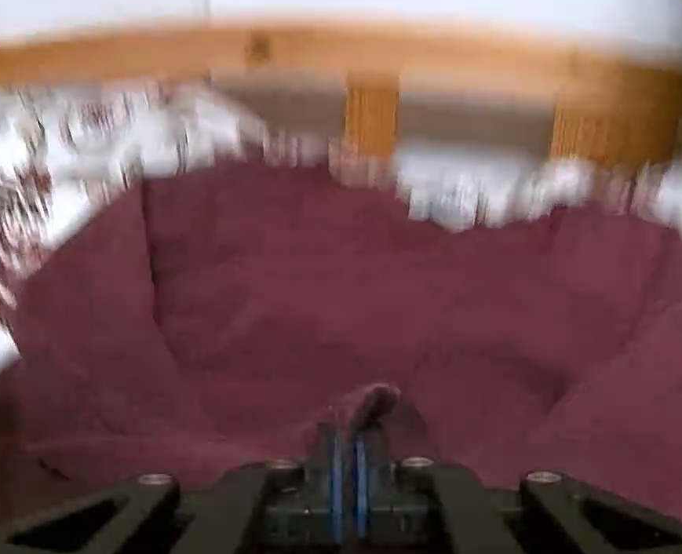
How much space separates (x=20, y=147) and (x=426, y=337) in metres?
0.368

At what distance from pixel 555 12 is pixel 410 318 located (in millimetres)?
374

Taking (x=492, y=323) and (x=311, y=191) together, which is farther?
(x=311, y=191)

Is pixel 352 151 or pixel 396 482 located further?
pixel 352 151

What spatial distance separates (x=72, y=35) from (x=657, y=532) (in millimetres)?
651

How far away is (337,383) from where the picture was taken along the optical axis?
29.1cm

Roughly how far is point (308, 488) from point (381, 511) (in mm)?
15

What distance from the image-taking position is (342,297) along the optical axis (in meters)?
0.340

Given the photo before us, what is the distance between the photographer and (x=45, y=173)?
0.432 metres

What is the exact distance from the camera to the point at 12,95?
18.07 inches

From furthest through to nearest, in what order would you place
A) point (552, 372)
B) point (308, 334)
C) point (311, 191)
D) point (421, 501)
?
point (311, 191) → point (308, 334) → point (552, 372) → point (421, 501)

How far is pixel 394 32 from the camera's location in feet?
1.580

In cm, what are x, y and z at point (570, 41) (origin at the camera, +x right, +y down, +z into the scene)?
(19.9, -20.8, 45.3)

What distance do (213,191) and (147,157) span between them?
0.094 m

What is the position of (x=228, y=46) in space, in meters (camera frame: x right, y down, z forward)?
(-0.106, -0.219, 0.516)

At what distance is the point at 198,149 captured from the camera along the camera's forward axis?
0.497m

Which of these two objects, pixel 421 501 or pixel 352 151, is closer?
pixel 421 501

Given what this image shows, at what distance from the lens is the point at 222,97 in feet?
1.754

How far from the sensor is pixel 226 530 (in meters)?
0.072

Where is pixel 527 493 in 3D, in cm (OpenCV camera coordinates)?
(2.9, 3.4, 8.4)

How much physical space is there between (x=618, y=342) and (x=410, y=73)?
31.4 cm

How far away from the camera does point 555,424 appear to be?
0.248m

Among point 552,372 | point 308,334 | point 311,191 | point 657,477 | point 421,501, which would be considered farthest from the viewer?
point 311,191
